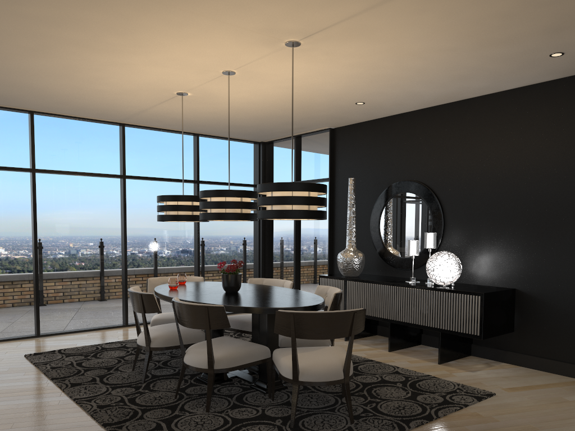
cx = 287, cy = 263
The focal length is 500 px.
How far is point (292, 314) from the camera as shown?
325 centimetres

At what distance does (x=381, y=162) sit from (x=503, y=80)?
72.2 inches

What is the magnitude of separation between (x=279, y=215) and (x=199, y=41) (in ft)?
4.74

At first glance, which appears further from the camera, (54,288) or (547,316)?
(54,288)

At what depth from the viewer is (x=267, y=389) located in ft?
13.2

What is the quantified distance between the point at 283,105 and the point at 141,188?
2.43m

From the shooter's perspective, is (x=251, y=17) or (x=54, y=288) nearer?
(x=251, y=17)

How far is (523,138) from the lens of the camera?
15.8 ft

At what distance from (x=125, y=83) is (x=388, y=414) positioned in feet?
12.6

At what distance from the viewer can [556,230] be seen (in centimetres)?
461

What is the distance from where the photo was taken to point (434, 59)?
405 centimetres

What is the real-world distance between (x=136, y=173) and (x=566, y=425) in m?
5.72

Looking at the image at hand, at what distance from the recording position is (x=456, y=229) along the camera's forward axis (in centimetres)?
541

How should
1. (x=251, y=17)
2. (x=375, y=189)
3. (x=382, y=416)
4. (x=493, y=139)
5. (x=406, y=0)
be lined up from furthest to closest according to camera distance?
(x=375, y=189) > (x=493, y=139) > (x=382, y=416) > (x=251, y=17) > (x=406, y=0)

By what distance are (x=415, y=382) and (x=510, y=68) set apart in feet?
9.31

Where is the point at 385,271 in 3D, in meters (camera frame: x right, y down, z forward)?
(1.23, 0.10, 6.21)

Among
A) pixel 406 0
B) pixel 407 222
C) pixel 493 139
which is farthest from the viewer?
pixel 407 222

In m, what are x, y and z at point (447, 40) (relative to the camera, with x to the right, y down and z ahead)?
(1.18, -1.64, 3.65)

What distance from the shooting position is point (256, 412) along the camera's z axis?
358cm

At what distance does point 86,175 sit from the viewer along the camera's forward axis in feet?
20.7

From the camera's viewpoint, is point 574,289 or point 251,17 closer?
point 251,17

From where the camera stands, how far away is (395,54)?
3954mm

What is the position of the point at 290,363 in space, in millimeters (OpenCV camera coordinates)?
(18, 697, 3440)
